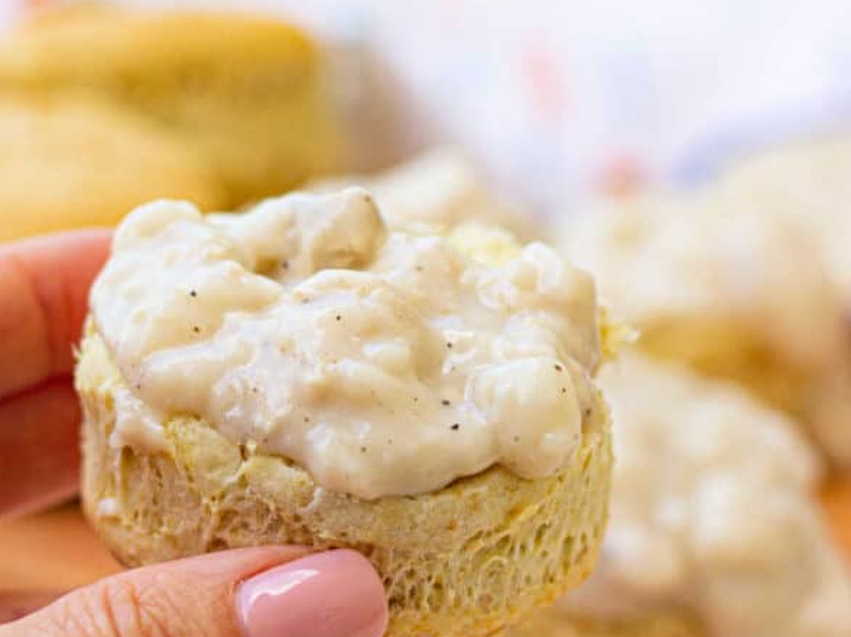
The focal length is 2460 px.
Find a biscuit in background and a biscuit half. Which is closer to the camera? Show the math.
Biscuit in background: pixel (188, 83), depth ≈ 42.9 cm
Biscuit half: pixel (402, 536), depth ≈ 22.4 cm
Compare the depths: 22.4 < 42.9
Closer to the camera: biscuit half
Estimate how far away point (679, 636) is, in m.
0.313
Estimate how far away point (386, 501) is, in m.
0.222
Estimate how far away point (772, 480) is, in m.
0.323
